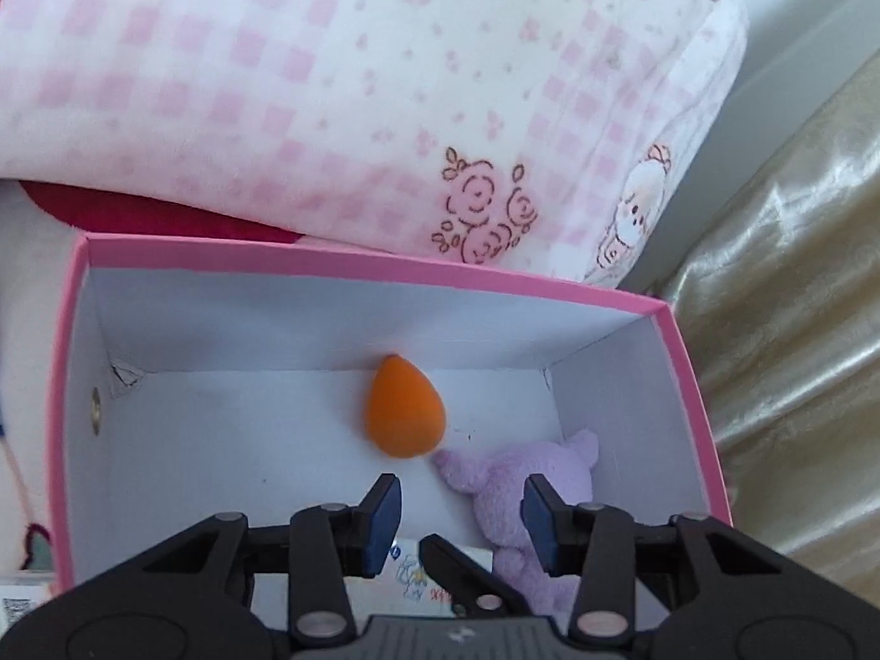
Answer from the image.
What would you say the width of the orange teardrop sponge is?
0.047 meters.
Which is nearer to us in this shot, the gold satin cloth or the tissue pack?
The tissue pack.
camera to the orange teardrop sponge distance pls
0.237 meters.
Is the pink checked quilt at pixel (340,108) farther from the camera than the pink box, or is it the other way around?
The pink checked quilt.
